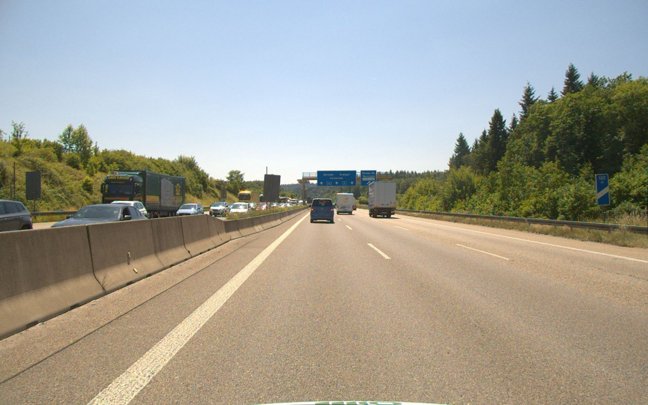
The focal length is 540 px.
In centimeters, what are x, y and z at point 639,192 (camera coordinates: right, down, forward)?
(2435, -49, 4283)

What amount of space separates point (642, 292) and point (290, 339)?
7.10 metres

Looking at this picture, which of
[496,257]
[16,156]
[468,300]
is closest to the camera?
[468,300]

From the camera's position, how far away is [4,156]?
2071 inches

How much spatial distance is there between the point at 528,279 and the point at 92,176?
65.8m

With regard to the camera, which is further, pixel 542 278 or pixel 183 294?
pixel 542 278

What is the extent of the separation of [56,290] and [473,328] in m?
5.73

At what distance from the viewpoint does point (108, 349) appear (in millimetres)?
5696

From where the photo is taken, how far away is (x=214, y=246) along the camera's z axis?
724 inches

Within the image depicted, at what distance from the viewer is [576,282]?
1112 cm

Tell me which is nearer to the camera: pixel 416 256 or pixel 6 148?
pixel 416 256

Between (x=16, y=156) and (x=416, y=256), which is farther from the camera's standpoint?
(x=16, y=156)

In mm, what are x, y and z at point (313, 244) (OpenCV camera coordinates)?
(-606, 1637, 20566)

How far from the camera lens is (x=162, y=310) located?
25.8 ft

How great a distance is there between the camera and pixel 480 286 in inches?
411

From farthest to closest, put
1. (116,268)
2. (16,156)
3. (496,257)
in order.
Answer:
(16,156)
(496,257)
(116,268)

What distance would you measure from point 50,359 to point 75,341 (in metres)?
0.76

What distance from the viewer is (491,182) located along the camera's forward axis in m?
59.8

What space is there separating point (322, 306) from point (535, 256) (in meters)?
10.6

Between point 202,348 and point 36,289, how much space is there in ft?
9.50

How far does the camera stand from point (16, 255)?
268 inches

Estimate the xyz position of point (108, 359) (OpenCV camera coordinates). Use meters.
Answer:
(-2.18, 1.51, 5.38)

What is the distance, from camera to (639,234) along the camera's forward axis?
868 inches
